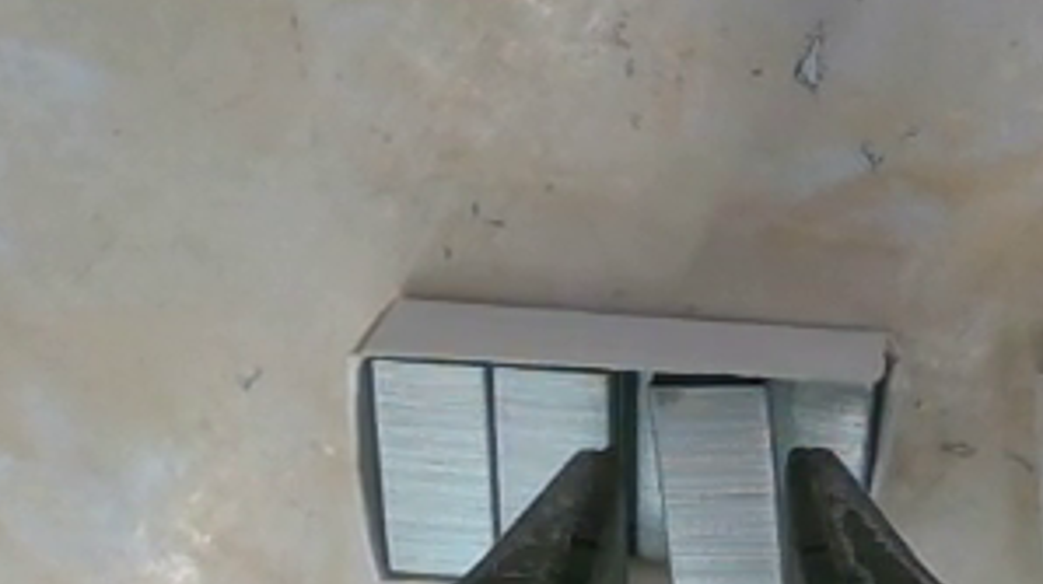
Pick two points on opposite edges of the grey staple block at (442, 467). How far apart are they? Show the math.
True size ≈ 1.2 cm
Endpoints: (378, 470), (490, 466)
Size in pixels = √((490 - 378)² + (470 - 466)²) = 112 px
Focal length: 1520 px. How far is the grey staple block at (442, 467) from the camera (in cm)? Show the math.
Distance = focal length × true size / size in pixels = 1520 × 1.2 / 112 = 16.3 cm
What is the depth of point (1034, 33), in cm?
14.9
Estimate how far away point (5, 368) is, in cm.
17.8
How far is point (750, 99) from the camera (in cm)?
15.5
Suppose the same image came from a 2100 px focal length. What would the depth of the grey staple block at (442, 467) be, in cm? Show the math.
Distance = focal length × true size / size in pixels = 2100 × 1.2 / 112 = 22.5 cm
